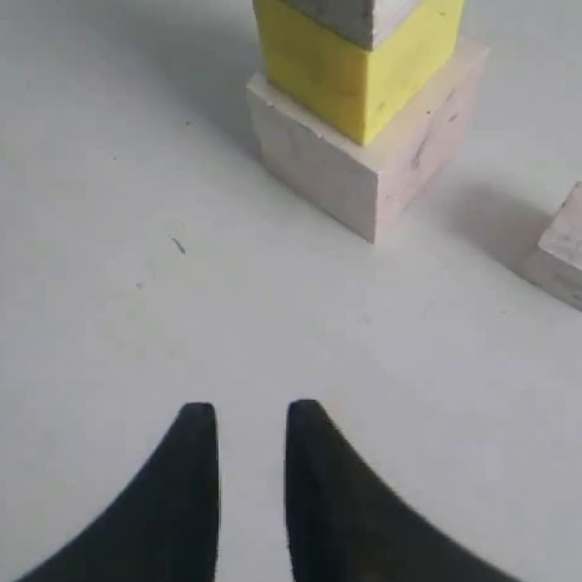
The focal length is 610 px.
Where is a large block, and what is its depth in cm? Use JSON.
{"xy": [364, 184], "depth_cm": 28.7}
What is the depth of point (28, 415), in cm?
34.5
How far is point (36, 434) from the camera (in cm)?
34.0
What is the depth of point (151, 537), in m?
0.07
